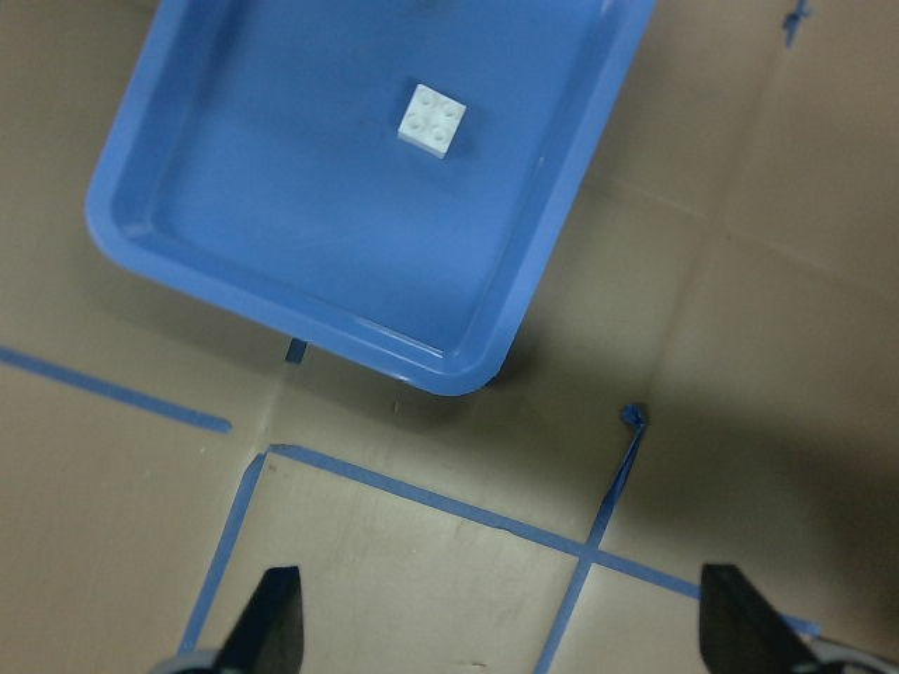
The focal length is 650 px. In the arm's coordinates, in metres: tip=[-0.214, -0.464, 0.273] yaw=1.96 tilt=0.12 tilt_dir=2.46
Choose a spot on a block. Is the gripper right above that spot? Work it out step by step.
Block: pixel (431, 118)
Where the gripper would land: (431, 402)
Gap right in the picture: about 0.001 m
Gap up in the picture: about 0.180 m
Picture right, in the arm's axes = (cos(yaw), sin(yaw)) = (cos(1.96), sin(1.96)) = (-0.379, 0.925)
Picture up, in the arm's axes = (-sin(yaw), cos(yaw)) = (-0.925, -0.379)
Move = gap right * picture right + gap up * picture up = 0.001 * (-0.379, 0.925) + 0.180 * (-0.925, -0.379) = (-0.167, -0.067) m
New position = tip + move = (-0.214, -0.464) + (-0.167, -0.067) = (-0.381, -0.531) m
Length of the move = sqrt((-0.167)^2 + (-0.067)^2) = 0.180 m
Lined up (within 0.02 m)? 0.180 >= 0.02, so no
